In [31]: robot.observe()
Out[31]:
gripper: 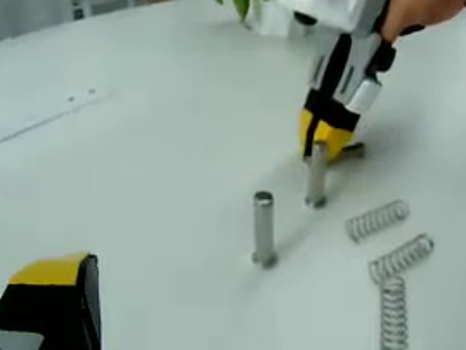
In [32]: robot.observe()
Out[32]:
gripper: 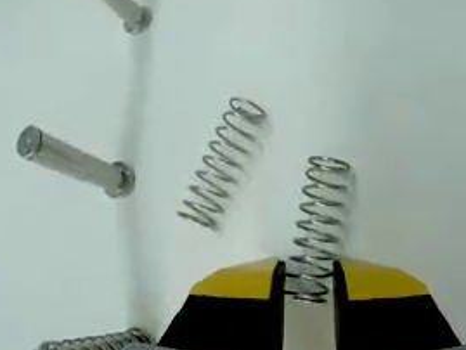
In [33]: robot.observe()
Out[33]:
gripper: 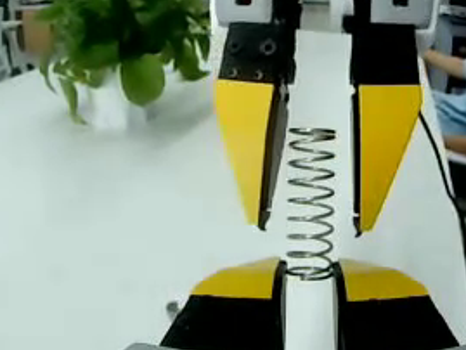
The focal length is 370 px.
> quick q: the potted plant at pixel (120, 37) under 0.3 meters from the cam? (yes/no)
no
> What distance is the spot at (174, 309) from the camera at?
about 0.254 meters
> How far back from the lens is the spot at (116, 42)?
about 0.537 meters
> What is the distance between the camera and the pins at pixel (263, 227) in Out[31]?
about 0.230 meters
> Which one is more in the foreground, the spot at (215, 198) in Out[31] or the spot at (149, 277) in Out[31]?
the spot at (149, 277) in Out[31]
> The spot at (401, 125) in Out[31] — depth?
about 0.406 meters
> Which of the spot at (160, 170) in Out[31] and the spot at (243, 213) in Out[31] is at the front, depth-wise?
the spot at (243, 213) in Out[31]
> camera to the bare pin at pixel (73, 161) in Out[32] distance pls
about 0.133 meters
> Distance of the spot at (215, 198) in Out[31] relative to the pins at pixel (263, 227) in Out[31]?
about 0.091 meters
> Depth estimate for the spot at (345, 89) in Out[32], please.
about 0.141 meters
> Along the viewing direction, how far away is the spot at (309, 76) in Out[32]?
about 0.147 meters
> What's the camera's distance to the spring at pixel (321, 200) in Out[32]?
about 0.134 meters
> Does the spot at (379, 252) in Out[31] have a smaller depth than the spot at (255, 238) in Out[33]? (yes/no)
yes
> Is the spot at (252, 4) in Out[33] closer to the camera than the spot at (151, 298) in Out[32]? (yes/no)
yes
